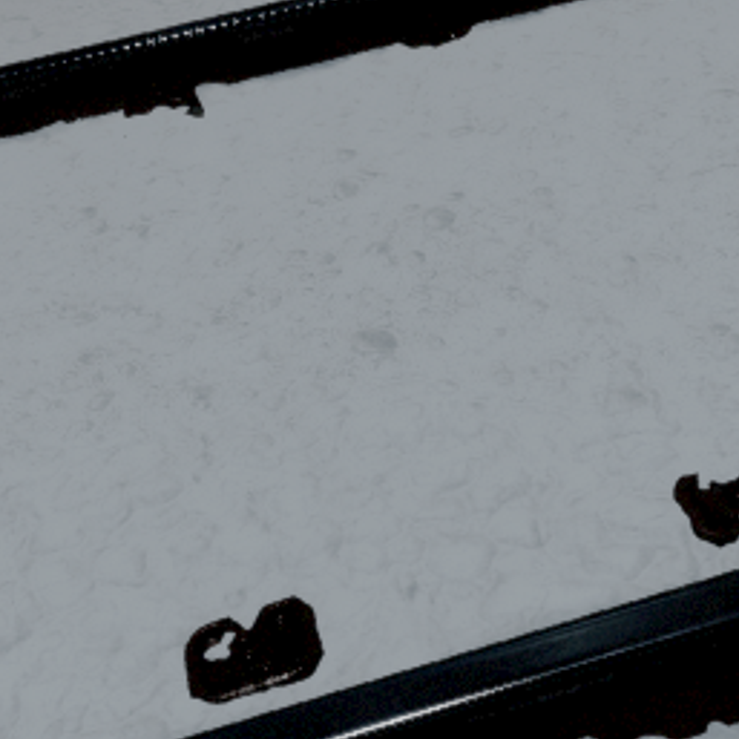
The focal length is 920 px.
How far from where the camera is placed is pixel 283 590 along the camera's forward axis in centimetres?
165

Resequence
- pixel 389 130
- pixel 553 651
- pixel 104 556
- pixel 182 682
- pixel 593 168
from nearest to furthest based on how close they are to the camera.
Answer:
pixel 553 651 < pixel 182 682 < pixel 104 556 < pixel 593 168 < pixel 389 130

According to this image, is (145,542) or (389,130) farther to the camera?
(389,130)

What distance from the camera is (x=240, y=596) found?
5.44 feet

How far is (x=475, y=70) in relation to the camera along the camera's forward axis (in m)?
2.64

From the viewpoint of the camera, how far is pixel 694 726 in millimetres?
1434

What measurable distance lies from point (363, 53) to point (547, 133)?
28.0 inches

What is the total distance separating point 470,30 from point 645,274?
3.83 ft

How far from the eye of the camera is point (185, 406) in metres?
1.94

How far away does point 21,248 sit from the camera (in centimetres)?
237

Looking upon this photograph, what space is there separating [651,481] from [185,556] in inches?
32.8

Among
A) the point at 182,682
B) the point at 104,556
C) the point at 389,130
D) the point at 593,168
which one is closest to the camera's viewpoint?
the point at 182,682

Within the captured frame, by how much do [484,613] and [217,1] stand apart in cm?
243

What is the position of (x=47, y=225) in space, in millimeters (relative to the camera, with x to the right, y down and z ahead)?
(-862, -395, 2419)

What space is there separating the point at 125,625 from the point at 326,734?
48 centimetres

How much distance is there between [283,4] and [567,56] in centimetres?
89

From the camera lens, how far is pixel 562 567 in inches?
63.8

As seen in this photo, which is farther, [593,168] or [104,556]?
[593,168]

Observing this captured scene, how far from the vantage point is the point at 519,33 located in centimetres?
274

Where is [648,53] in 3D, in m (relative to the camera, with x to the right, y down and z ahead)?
(0.83, -0.94, 2.60)

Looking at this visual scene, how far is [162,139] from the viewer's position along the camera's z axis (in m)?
2.63

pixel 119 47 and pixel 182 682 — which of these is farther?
pixel 119 47

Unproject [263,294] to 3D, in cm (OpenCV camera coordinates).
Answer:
(-25, -19, 214)
